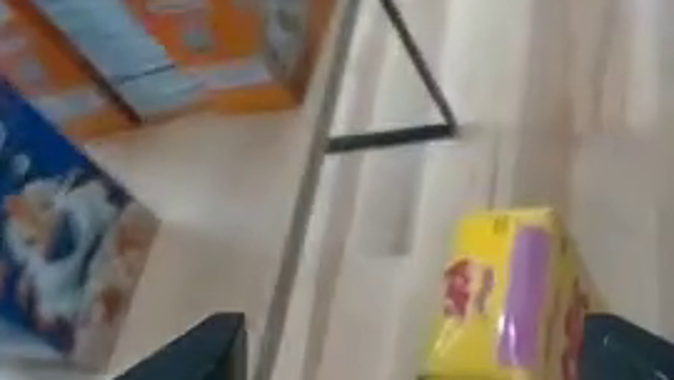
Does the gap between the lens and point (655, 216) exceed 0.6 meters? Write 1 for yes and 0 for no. 0
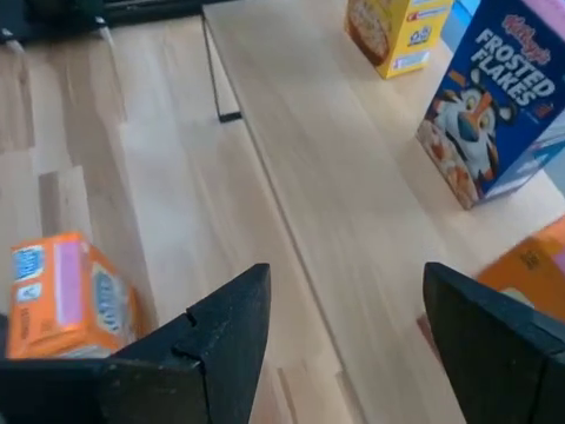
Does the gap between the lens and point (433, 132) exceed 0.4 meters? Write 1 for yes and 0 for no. 0
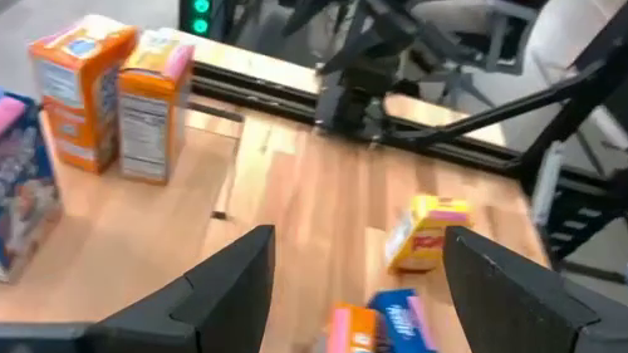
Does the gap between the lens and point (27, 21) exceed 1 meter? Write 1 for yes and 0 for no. 1
